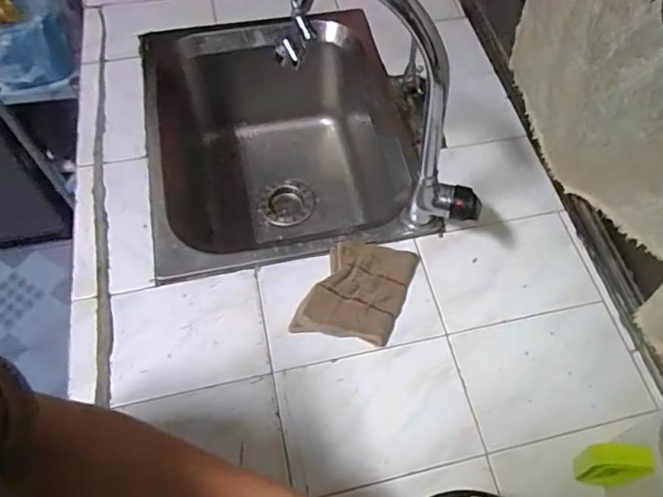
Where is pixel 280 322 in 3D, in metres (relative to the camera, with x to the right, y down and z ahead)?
(-0.064, 0.093, 0.707)

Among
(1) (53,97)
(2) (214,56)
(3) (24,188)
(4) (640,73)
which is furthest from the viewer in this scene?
(3) (24,188)

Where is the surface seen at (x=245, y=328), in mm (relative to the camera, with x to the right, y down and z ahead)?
(-107, 100, 708)

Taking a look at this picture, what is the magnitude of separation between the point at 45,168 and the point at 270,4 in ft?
2.236

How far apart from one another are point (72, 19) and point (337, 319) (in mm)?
849

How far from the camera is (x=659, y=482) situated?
1.997 feet

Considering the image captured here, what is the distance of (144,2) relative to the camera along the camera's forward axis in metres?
1.036

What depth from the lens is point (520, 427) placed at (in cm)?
64.8

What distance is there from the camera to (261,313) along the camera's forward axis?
2.346 feet

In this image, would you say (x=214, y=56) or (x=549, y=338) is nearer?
(x=549, y=338)

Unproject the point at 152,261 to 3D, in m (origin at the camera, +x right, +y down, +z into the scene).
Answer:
(-0.239, 0.017, 0.757)

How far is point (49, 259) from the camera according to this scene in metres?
1.548

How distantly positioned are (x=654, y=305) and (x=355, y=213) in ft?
1.780

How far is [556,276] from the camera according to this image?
746mm

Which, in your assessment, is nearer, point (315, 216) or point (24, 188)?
point (315, 216)

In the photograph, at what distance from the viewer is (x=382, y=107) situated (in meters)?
0.920

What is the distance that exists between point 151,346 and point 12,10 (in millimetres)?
760

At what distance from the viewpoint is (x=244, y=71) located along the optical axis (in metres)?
1.023

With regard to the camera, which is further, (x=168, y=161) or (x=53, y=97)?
(x=53, y=97)

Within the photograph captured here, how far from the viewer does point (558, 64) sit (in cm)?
72.6

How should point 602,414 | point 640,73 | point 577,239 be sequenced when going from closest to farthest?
point 640,73 < point 602,414 < point 577,239

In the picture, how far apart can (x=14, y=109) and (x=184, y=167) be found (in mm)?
416

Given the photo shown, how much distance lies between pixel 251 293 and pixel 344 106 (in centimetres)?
48.9
